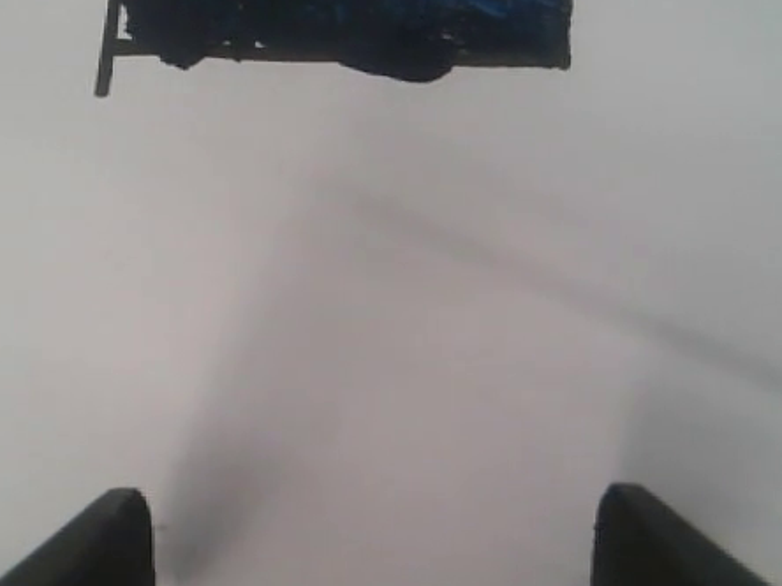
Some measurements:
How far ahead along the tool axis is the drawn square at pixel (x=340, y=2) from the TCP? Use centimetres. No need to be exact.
6
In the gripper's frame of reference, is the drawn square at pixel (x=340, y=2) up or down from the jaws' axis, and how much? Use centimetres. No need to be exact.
7 up
